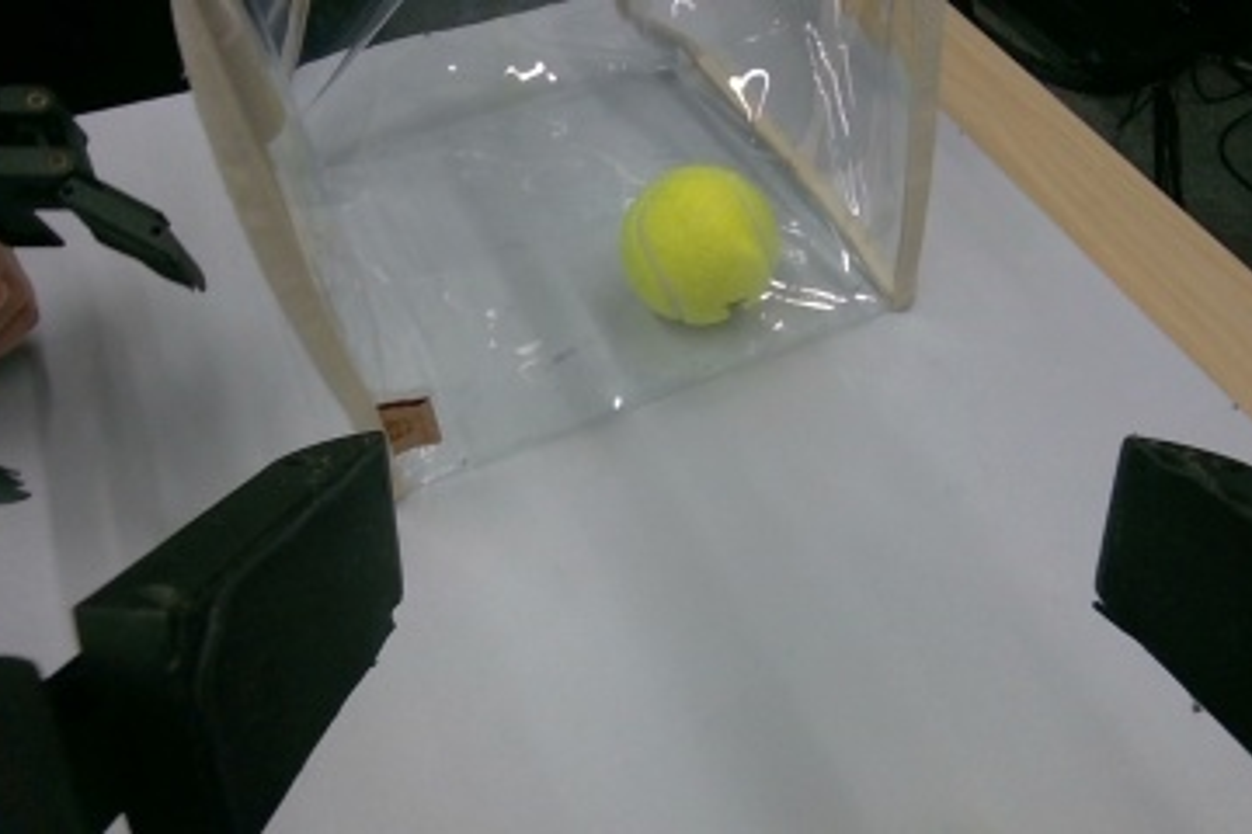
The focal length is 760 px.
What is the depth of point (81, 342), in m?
0.328
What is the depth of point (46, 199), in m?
0.232
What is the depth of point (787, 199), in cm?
38.9
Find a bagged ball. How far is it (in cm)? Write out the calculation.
Location: (697, 244)
Endpoints: (642, 301), (755, 188)
Apparent size = √((755 - 642)² + (301 - 188)²) = 160 px
Real size ≈ 6.5 cm
Distance from the camera = focal length · real size / apparent size = 760 · 6.5 / 160 = 30.9 cm
